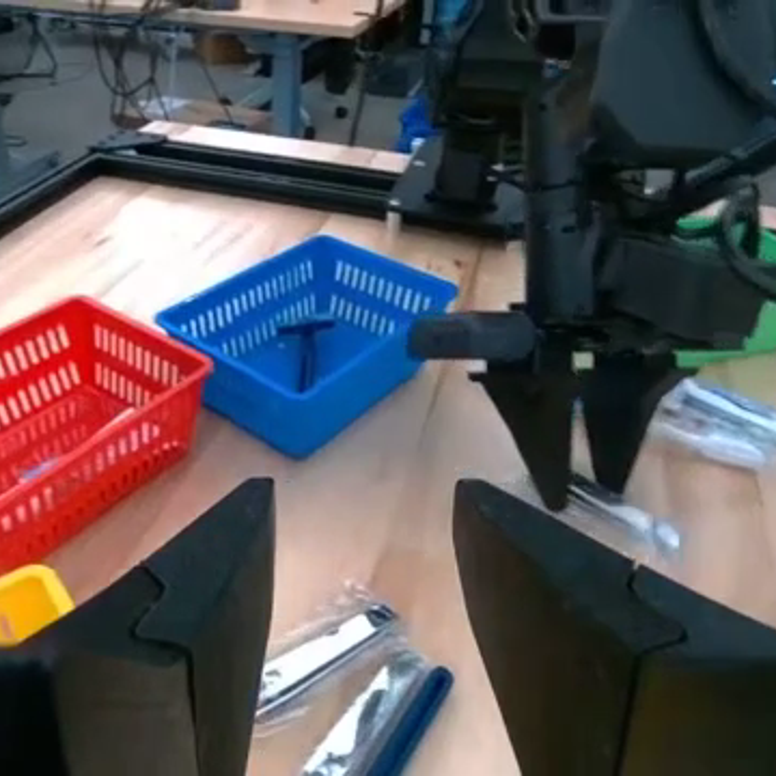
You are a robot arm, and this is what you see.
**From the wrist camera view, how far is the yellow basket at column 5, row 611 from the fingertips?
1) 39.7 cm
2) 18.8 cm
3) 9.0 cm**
2

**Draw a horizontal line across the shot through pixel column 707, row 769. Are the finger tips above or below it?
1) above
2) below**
1

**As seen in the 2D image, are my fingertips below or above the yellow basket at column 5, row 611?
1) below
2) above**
2

